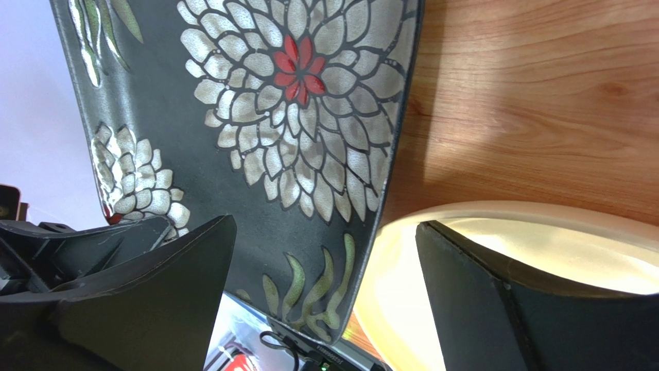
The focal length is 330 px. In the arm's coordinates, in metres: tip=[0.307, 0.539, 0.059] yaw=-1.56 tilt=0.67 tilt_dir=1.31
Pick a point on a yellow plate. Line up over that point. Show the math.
Yellow plate: pixel (595, 248)
Where the gripper would land: (341, 206)
Gap right in the image ≈ 0.093 m
Gap up in the image ≈ 0.018 m (as if seen from straight overhead; perspective puts the point's pixel below the landing spot)
Image right, in the arm's axes = (cos(yaw), sin(yaw)) = (cos(-1.56), sin(-1.56)) = (0.011, -1.000)
Image up, in the arm's axes = (-sin(yaw), cos(yaw)) = (1.000, 0.011)
Move = gap right × image right + gap up × image up = 0.093 × (0.011, -1.000) + 0.018 × (1.000, 0.011) = (0.019, -0.093) m
Target = tip + move = (0.307, 0.539) + (0.019, -0.093) = (0.326, 0.446) m
Length of the move = √(0.019² + (-0.093)²) = 0.095 m
Lined up before moving (within 0.02 m)? 0.095 ≥ 0.02, so no
